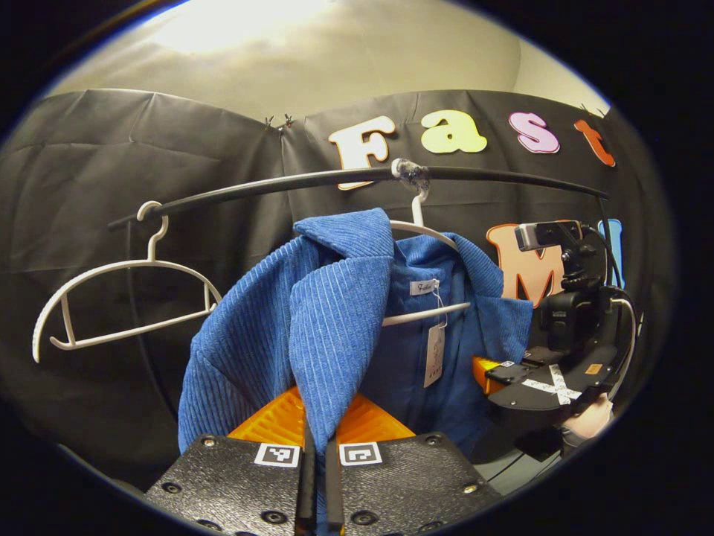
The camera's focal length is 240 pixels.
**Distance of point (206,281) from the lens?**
342 mm

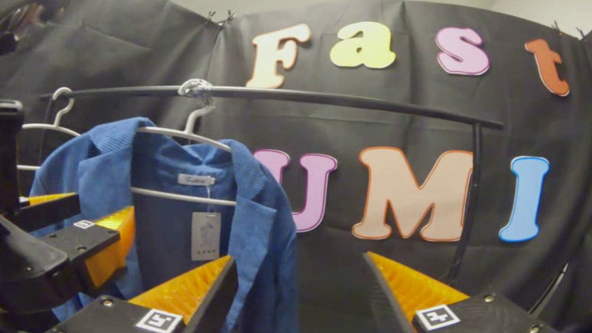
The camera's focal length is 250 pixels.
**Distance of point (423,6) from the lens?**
673 mm

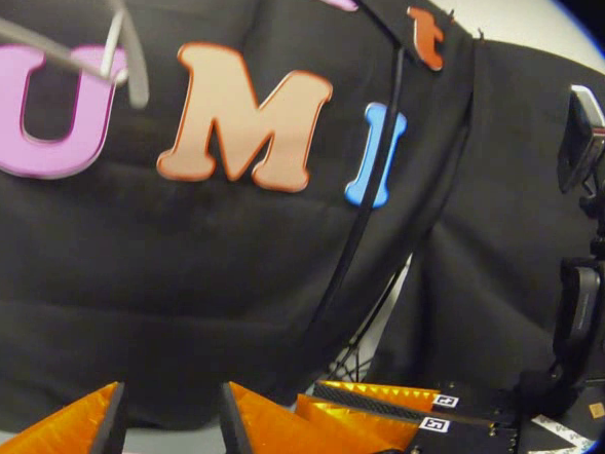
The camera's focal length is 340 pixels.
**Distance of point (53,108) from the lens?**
385 mm

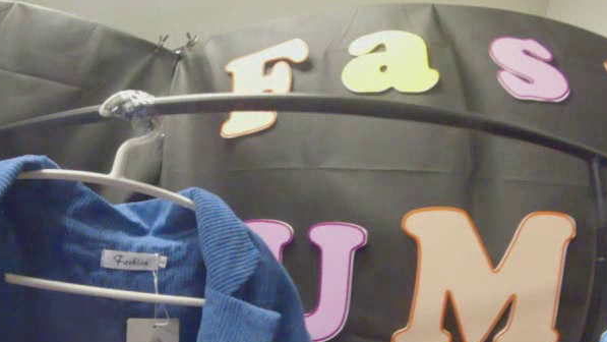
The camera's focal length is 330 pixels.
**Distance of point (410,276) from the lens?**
565 mm

